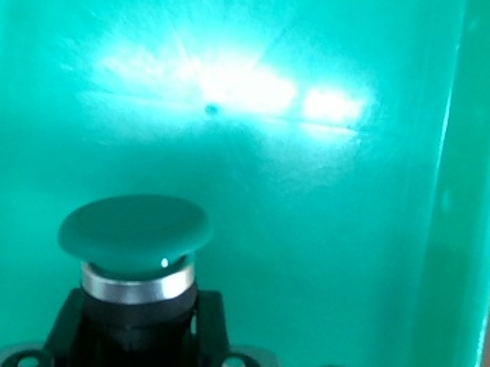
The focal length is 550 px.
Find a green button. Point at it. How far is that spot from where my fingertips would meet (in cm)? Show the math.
Where the fingertips would meet: pixel (148, 325), depth ≈ 16.4 cm
Green button: pixel (132, 236), depth ≈ 14.0 cm
Forward = object depth − fingertip depth = 14.0 − 16.4 = -2.4 cm
Right of the fingertips ≈ -0.3 cm
Down from the fingertips ≈ -3.2 cm
Total distance = √(forward² + right² + down²) = √((-2.4)² + (-0.3)² + (-3.2)²) = 4.0 cm
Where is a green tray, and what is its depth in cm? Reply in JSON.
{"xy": [252, 3], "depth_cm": 25.2}
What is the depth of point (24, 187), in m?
0.258
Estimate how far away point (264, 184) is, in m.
0.253
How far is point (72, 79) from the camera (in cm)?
25.6
